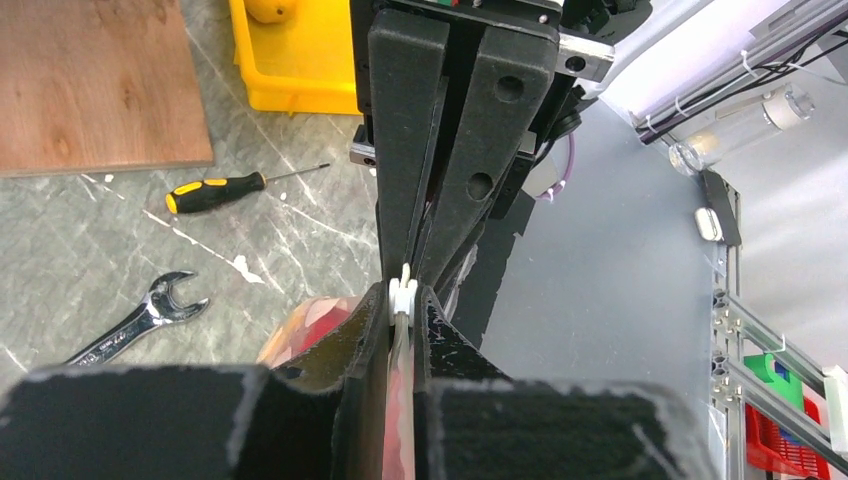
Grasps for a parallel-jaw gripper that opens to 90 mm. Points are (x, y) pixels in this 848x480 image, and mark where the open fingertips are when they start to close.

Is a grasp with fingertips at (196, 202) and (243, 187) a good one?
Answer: No

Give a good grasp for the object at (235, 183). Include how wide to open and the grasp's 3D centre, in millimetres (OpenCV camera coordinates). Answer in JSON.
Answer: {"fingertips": [[211, 174], [230, 215]], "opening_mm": 43, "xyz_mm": [-184, -44, 391]}

